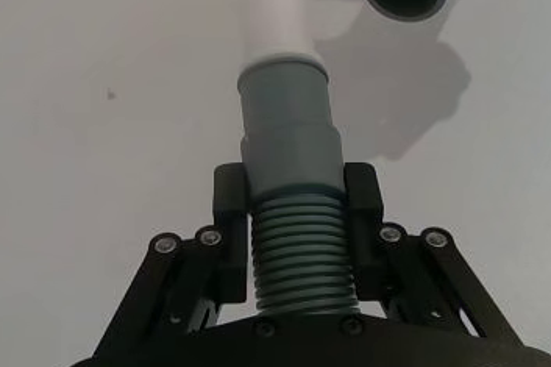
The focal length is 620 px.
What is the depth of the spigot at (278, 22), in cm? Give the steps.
Actual size: about 1.7 cm
Opposite edges: (244, 25), (305, 21)
Size in the image = sqrt((305 - 244)^2 + (25 - 21)^2) = 61 px
Distance = focal length * actual size / size in the image = 620 * 1.7 / 61 = 17.3 cm
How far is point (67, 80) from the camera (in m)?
0.354
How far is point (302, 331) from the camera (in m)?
0.107
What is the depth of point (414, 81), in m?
0.327
